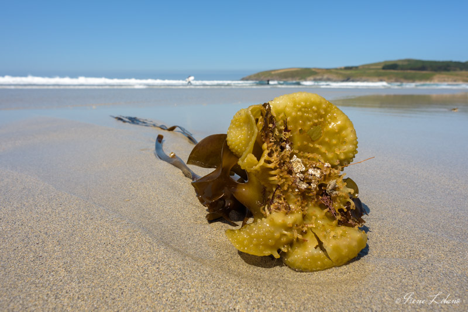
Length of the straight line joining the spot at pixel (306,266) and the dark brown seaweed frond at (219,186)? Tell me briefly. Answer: ~0.169 m
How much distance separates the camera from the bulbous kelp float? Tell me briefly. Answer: Depth: 0.461 m.
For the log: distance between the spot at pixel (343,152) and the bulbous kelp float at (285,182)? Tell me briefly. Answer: Roughly 0.085 m.
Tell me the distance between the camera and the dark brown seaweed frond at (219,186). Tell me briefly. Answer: It's roughly 0.542 m from the lens.
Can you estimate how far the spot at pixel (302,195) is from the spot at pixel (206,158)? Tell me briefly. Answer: About 0.175 m.
